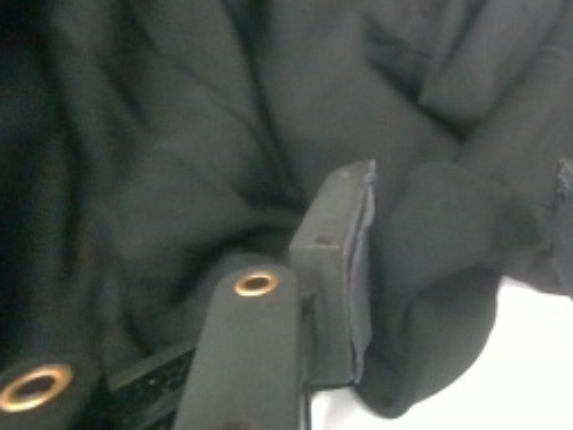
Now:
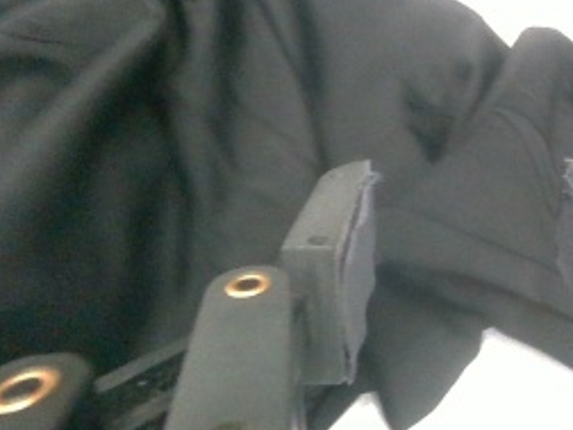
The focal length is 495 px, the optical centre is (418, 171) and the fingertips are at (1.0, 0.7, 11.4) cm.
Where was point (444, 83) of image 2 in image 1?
[417, 13]
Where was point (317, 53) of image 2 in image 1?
out of view
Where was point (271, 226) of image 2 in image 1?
[194, 196]
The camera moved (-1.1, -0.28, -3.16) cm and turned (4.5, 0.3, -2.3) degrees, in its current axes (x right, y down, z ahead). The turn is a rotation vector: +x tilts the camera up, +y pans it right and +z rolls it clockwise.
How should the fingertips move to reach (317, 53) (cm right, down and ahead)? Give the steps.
In image 1: out of view, so can't triangulate
Depth ~ 21.5 cm
Right of the camera = (x - centre x) * depth / focal length = (317 - 418) * 21.5 / 495 = -4.4 cm
Down from the camera = (y - centre y) * depth / focal length = (53 - 171) * 21.5 / 495 = -5.1 cm
Offset = (right, down, depth) - fingertips = (-4.4, -5.1, 21.5) - (1.0, 0.7, 11.4) = (-5.4, -5.8, 10.1) cm
Between the fingers? no
